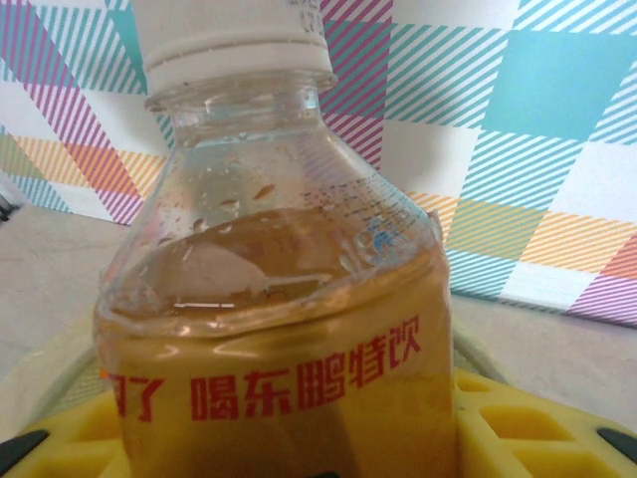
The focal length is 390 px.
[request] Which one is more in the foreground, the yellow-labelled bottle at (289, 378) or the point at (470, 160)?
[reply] yellow-labelled bottle at (289, 378)
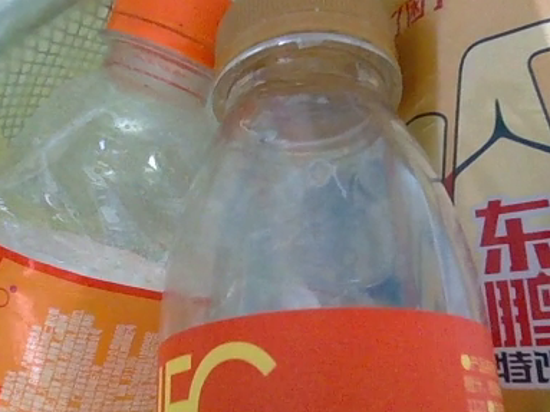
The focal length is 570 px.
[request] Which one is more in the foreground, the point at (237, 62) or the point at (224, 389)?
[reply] point at (224, 389)
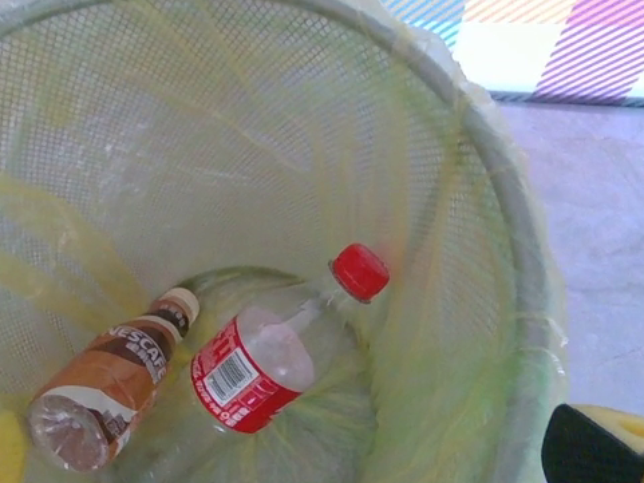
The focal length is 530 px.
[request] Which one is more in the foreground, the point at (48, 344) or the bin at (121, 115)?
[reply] bin at (121, 115)
